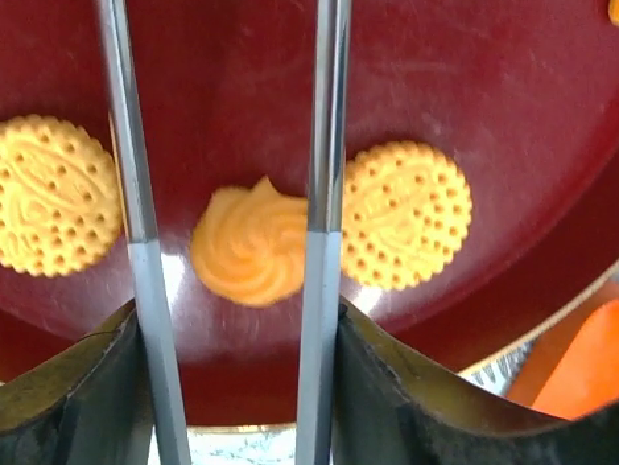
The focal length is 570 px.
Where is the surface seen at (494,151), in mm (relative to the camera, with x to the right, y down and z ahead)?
(59, -26, 194)

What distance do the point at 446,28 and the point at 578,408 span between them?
16.1cm

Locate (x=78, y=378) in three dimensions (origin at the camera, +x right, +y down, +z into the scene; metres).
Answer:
(-0.036, 0.023, 0.085)

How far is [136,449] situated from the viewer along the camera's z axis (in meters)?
0.110

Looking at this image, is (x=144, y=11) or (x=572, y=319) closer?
(x=144, y=11)

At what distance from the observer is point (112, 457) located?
0.091 m

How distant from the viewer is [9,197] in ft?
0.516

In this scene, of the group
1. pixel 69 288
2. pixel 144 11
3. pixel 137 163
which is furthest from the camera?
pixel 69 288

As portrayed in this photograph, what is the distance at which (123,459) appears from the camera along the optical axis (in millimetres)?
99

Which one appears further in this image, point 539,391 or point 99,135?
point 539,391

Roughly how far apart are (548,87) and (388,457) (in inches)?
5.86

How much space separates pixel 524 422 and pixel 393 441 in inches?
0.67

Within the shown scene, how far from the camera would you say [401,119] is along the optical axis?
0.605 feet

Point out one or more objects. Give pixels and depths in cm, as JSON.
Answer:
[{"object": "round cookies", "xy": [40, 194], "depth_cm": 15.9}, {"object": "red plate", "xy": [496, 56], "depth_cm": 18.4}]

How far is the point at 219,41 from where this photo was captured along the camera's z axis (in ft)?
0.544

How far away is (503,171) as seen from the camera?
0.197 metres

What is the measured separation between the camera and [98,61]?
0.160 m

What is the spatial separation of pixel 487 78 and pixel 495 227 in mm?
51
